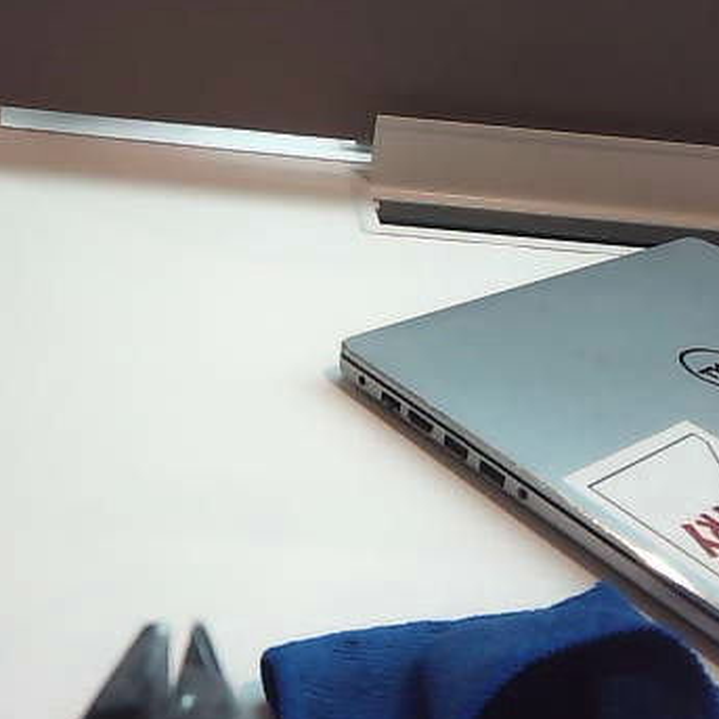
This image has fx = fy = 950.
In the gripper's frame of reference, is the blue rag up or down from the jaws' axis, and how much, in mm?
down: 139
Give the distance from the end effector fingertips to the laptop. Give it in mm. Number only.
406
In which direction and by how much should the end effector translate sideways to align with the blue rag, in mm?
right: 91
